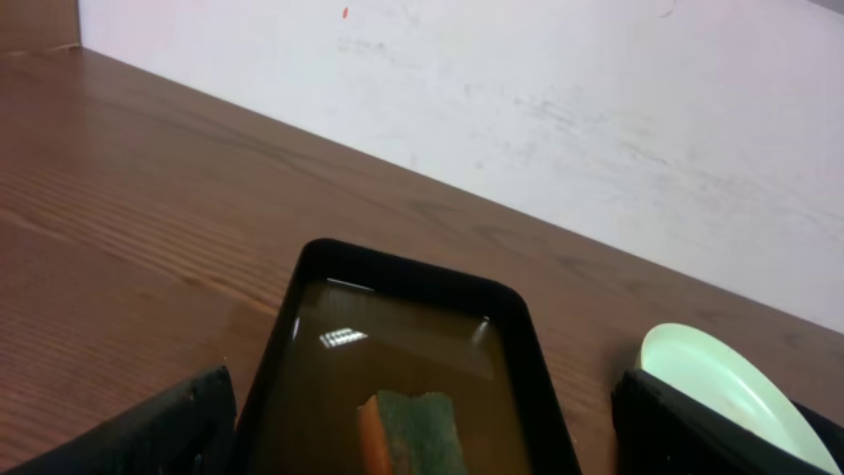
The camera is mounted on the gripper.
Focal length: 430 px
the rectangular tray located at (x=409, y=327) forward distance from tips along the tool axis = 21cm
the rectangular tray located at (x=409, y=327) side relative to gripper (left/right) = Left
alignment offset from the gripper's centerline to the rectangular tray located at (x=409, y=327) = Left by 1cm, down by 15cm
